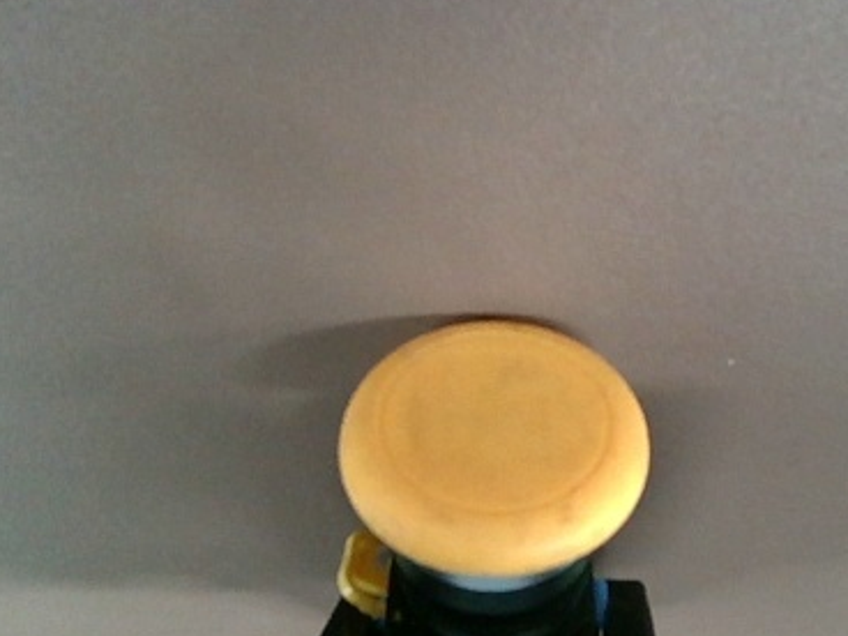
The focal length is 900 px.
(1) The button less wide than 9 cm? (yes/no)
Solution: Yes
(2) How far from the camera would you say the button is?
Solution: The camera is separated from the button by 11.2 cm.
